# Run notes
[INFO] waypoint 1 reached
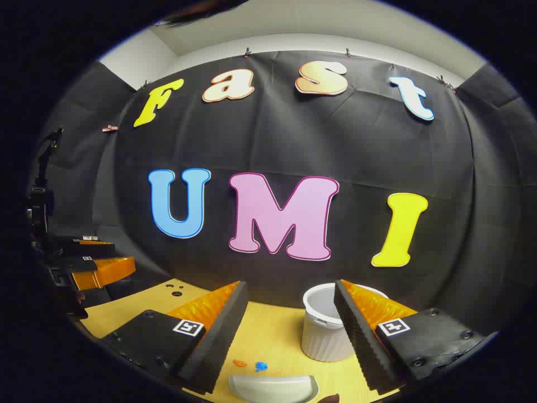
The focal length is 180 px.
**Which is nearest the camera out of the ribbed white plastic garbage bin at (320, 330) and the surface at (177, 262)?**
ribbed white plastic garbage bin at (320, 330)

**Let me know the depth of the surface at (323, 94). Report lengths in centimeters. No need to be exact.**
47

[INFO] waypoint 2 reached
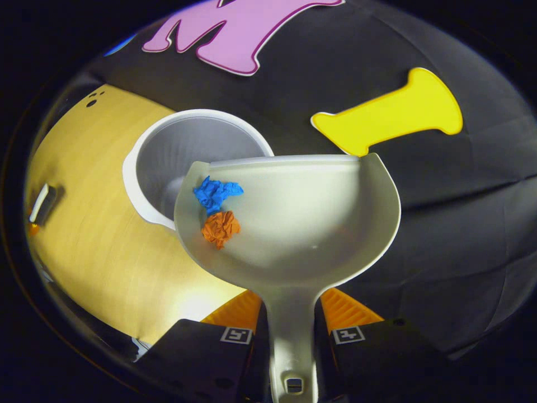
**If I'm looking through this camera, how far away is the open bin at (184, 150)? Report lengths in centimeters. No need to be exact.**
30

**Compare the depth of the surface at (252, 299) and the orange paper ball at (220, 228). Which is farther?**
orange paper ball at (220, 228)

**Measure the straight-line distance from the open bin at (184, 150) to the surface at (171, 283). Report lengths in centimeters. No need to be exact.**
32

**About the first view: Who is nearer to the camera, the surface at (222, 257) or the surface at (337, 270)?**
surface at (337, 270)

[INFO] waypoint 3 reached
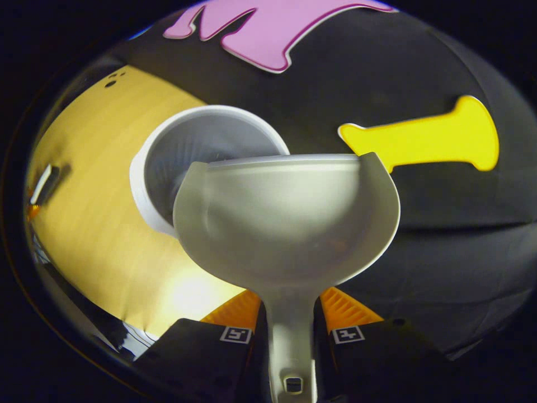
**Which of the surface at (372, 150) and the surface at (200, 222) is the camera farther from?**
surface at (372, 150)

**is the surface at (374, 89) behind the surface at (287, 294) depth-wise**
yes

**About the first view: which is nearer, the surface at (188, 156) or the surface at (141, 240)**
surface at (188, 156)

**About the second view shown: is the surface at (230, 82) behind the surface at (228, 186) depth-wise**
yes

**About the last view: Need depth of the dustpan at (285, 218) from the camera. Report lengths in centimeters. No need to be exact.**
18

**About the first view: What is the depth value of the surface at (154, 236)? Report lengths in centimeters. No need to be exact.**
69

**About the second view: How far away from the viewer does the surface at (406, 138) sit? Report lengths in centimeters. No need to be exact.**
24

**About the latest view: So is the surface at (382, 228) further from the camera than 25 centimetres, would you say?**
no

